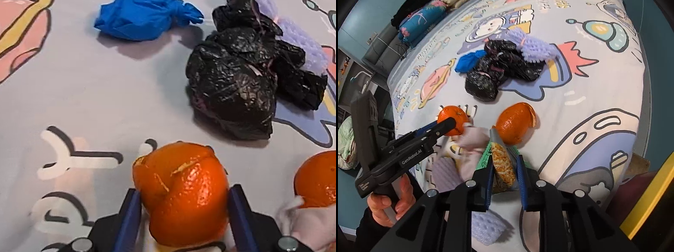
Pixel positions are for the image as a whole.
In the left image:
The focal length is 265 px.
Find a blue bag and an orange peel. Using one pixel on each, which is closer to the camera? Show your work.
Blue bag: at (140, 16), depth ~ 18.7 cm
Orange peel: at (183, 194), depth ~ 10.8 cm
Depths: 10.8 < 18.7
Closer to the camera: orange peel
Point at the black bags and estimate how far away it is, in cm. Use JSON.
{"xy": [239, 78], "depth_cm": 16.6}
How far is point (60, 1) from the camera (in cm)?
22.4
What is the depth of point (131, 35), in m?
0.20
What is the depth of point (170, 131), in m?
0.18
